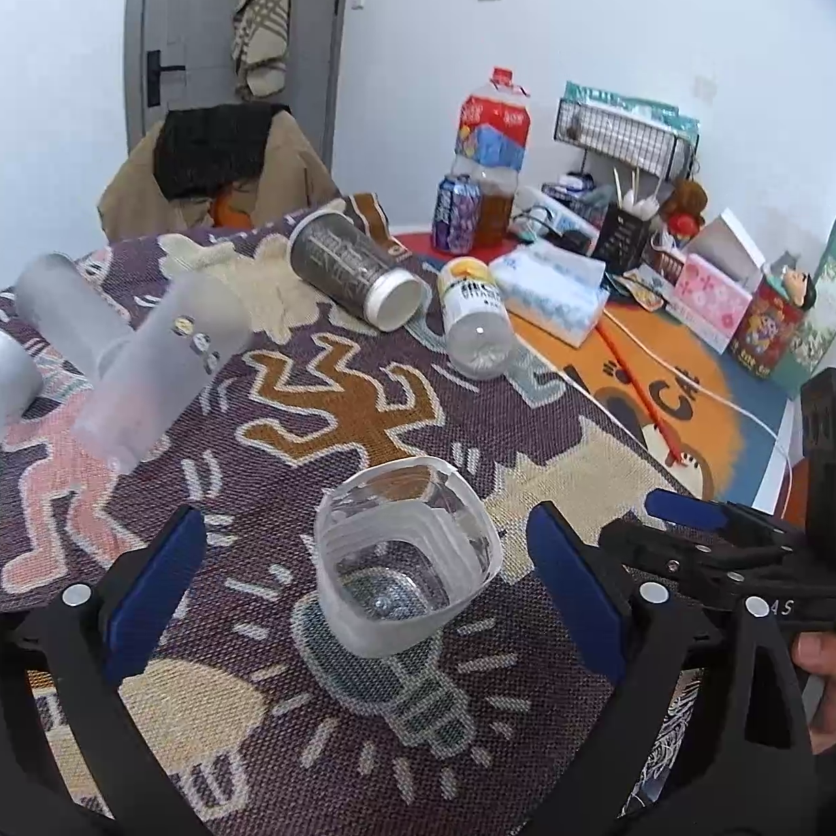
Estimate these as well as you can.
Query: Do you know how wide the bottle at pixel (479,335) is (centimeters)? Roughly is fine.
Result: About 6 cm, judging by the image.
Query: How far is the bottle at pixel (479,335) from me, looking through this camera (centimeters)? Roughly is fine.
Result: It's 35 cm away.
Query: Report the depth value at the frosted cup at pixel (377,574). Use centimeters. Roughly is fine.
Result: I'd estimate 23 cm.
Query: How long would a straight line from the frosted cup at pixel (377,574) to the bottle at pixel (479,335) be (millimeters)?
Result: Estimated: 217 mm.
